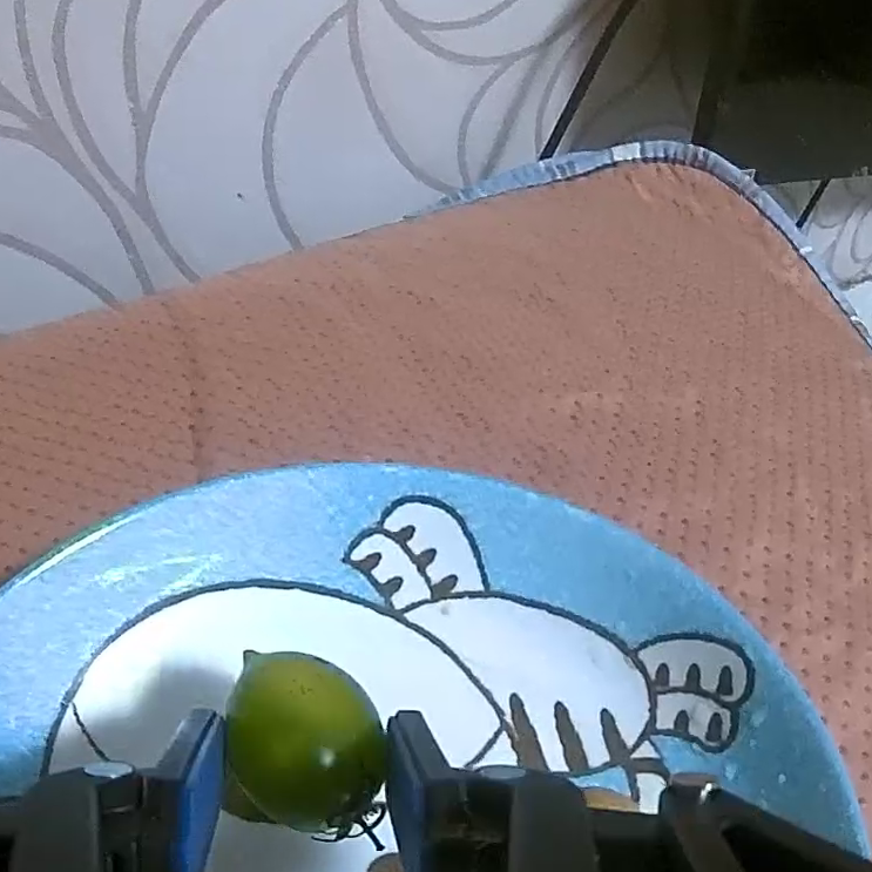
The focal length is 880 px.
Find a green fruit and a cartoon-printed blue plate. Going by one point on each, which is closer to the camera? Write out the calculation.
Green fruit: pixel (305, 742), depth ≈ 14.4 cm
Cartoon-printed blue plate: pixel (540, 635), depth ≈ 20.7 cm
Depths: 14.4 < 20.7
Answer: green fruit
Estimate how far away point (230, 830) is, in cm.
18.2
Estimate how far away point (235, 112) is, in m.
0.395
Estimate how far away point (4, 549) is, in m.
0.244
